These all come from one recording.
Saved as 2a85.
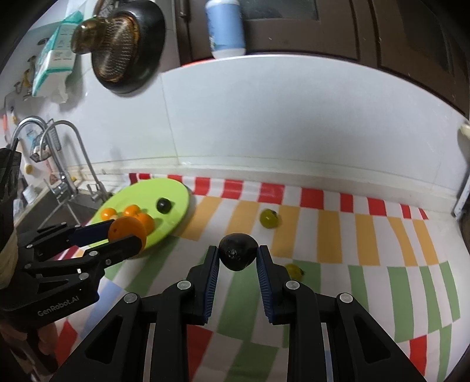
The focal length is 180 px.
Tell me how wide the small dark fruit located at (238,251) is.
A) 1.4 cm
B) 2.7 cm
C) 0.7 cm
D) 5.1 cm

B)

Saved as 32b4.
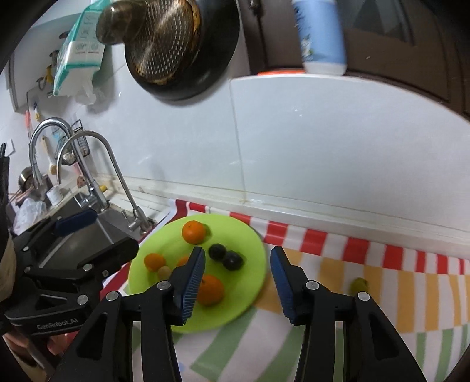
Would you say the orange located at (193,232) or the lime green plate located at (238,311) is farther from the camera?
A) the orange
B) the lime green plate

A)

